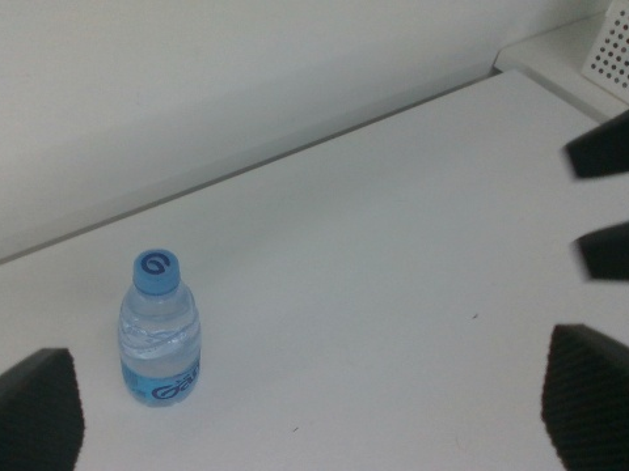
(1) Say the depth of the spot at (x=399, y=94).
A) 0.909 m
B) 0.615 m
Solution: A
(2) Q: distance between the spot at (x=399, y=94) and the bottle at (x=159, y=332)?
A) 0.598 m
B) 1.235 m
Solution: A
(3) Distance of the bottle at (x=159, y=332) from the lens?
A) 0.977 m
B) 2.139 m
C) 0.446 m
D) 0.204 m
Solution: C
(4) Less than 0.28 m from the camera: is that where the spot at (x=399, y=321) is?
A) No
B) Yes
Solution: A
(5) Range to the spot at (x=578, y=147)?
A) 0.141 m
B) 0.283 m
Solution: B
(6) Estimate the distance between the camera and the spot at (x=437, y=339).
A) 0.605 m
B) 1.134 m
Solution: A
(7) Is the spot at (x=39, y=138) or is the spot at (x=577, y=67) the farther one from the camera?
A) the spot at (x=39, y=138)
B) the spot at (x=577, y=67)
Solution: B
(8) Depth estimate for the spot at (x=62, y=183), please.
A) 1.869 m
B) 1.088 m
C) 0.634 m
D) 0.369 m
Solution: C
